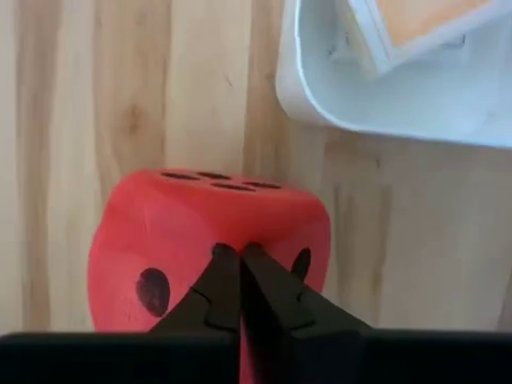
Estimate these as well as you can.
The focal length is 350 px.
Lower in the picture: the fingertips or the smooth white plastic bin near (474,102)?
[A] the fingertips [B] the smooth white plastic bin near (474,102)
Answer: A
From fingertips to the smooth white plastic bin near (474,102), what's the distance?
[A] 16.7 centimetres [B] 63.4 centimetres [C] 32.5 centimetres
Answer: A
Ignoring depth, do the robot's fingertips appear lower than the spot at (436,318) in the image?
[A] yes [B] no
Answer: B
